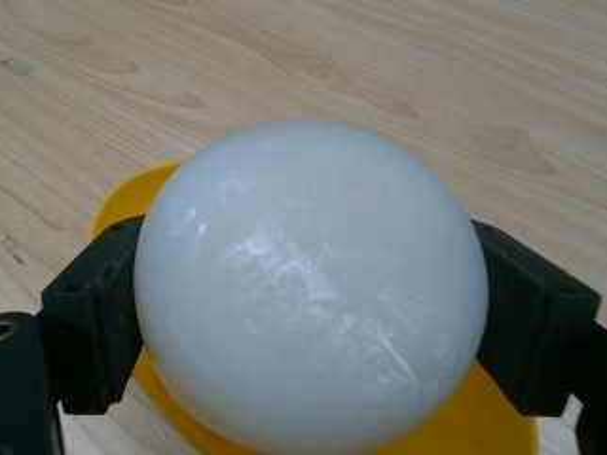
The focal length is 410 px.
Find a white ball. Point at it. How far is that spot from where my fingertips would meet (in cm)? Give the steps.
Where the fingertips would meet: at (295, 251), depth ≈ 11.2 cm
White ball: at (312, 273), depth ≈ 6.7 cm
Forward = object depth − fingertip depth = 6.7 − 11.2 = -4.5 cm
Right of the fingertips ≈ -0.1 cm
Down from the fingertips ≈ 0.1 cm
Straight-line distance = √(forward² + right² + down²) = √((-4.5)² + (-0.1)² + 0.1²) = 4.5 cm
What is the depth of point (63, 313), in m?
0.066
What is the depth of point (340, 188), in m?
0.073
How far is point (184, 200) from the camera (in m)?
0.074
